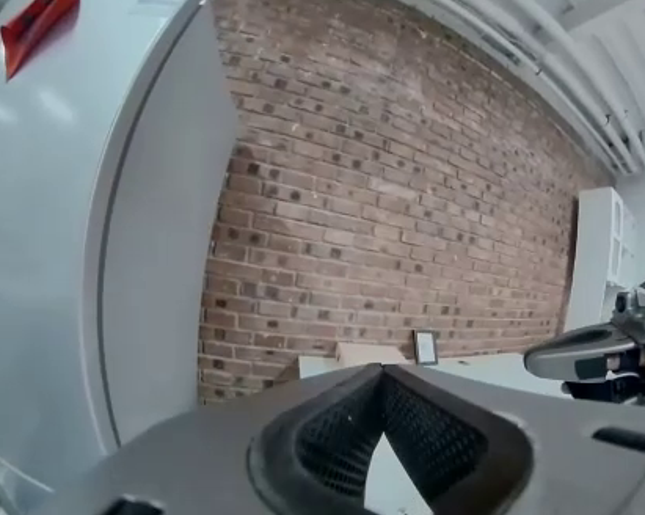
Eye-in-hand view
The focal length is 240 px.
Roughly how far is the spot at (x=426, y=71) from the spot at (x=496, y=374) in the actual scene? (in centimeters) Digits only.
144.1
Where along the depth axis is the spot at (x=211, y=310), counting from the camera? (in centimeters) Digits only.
80.9
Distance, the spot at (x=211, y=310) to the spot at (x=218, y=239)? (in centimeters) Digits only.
24.3
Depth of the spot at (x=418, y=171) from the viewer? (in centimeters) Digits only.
89.5
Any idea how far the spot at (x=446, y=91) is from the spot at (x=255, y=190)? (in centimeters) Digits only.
98.8
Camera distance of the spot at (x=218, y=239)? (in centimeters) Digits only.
80.0
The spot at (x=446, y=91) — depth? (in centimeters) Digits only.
88.8
